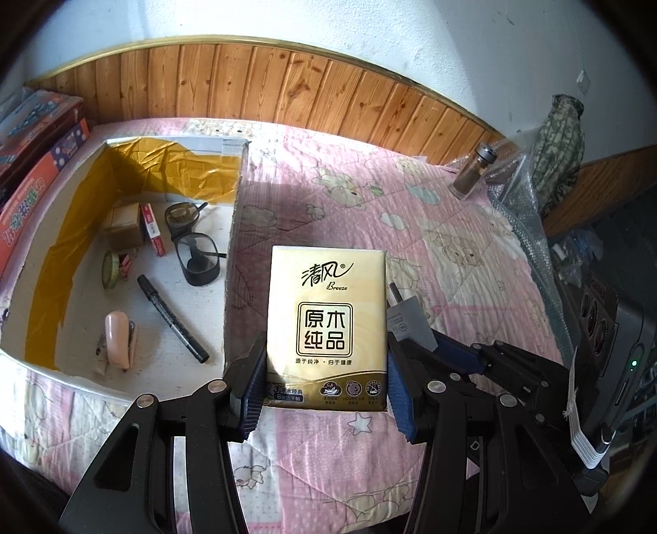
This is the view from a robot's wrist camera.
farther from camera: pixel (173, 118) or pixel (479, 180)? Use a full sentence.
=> Of pixel (173, 118) and pixel (479, 180), the one with the larger depth is pixel (479, 180).
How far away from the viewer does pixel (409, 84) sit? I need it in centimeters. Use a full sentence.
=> Relative to the camera, pixel (409, 84) sits at a depth of 50.1 centimetres.
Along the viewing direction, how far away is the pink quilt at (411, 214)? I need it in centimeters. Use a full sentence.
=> The pink quilt at (411, 214) lies at roughly 49.9 centimetres from the camera.
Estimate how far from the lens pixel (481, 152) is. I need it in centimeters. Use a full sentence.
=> The camera is separated from pixel (481, 152) by 52.8 centimetres.
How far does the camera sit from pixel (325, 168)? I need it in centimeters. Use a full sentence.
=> The range from the camera to pixel (325, 168) is 49.4 centimetres.
